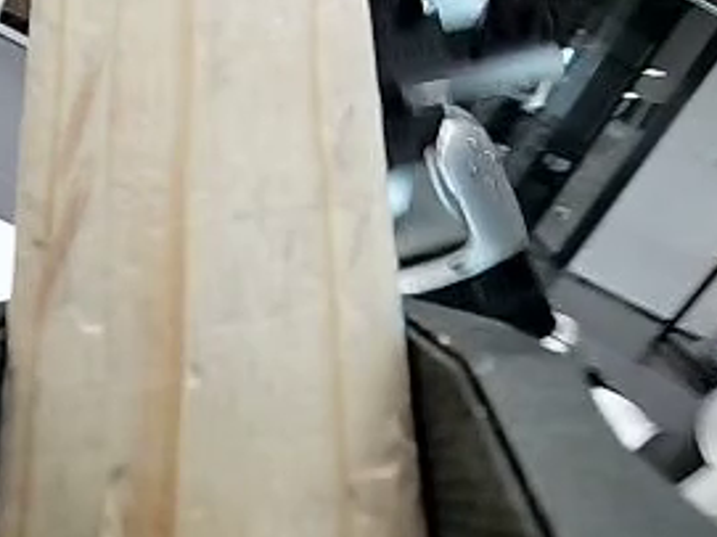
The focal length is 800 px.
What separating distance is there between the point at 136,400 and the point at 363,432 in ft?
0.073

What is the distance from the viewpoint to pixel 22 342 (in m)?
0.077

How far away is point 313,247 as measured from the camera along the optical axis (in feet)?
0.275

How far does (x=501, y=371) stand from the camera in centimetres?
7.2

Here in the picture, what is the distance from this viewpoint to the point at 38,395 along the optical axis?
0.245 feet

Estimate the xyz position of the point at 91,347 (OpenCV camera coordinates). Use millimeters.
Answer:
(-27, 8, 77)

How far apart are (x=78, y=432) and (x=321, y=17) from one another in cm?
5.5

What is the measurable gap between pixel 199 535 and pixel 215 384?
14mm

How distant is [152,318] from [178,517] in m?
0.019

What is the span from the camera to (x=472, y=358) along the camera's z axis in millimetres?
74

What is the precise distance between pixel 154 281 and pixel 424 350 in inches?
1.09

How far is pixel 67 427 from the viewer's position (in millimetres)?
74

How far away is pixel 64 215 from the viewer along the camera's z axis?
0.081 meters

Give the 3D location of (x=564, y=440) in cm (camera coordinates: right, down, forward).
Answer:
(1.5, 1.3, 6.6)

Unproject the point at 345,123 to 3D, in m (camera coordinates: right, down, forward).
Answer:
(-0.002, -0.016, 0.090)

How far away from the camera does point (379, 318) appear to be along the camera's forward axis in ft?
0.270

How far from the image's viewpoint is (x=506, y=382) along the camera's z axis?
71 mm
